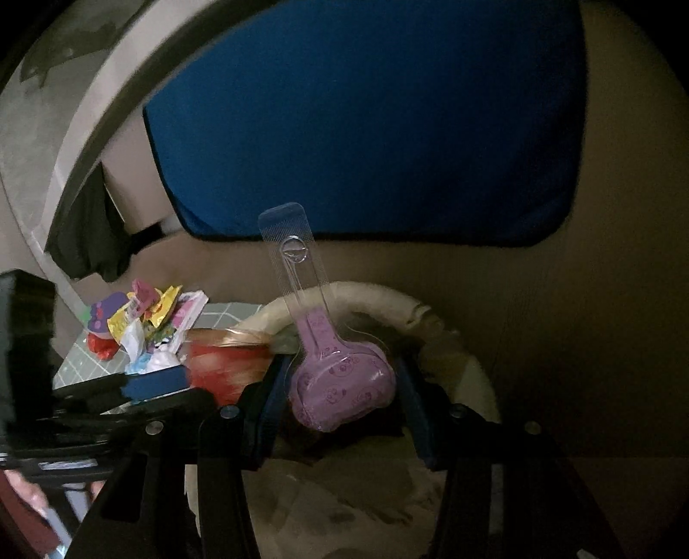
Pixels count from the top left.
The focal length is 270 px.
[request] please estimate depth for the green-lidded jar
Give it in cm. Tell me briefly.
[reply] I can't see the green-lidded jar here.
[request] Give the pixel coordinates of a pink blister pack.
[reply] (340, 383)
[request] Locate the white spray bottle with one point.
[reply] This image doesn't seem to have a white spray bottle in it.
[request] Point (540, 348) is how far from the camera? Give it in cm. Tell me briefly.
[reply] The camera is separated from point (540, 348) by 24.8 cm.
